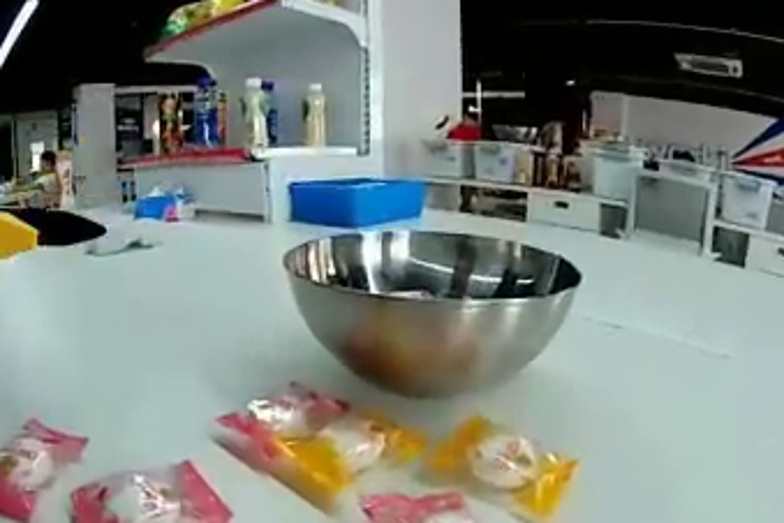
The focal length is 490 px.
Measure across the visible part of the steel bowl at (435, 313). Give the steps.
True size ~ 15.3 cm
Edges: (298, 306), (559, 322)
Apparent size = sqrt((559 - 298)**2 + (322 - 306)**2) = 261 px
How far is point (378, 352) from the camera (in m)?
0.27
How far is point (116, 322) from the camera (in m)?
0.47
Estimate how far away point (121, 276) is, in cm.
65.5
